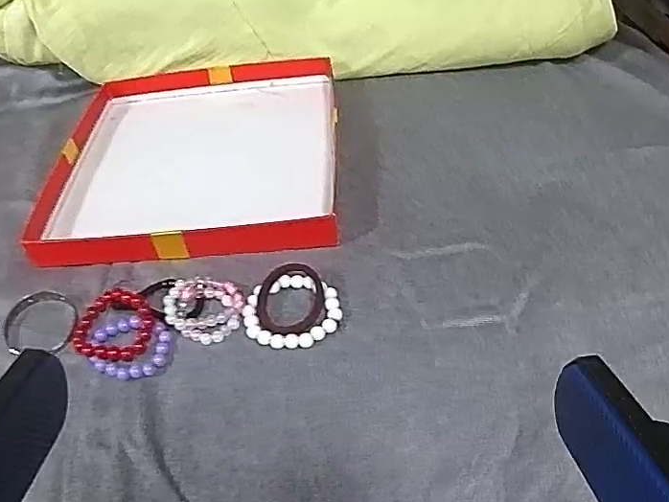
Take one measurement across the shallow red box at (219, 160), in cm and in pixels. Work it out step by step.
Real size ≈ 27.5 cm
Edge pixels: (50, 174), (336, 151)
Size in the image = √((336 − 50)² + (174 − 151)²) = 287 px
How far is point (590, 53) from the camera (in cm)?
64.8
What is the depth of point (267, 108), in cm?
60.8
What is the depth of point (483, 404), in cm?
33.2
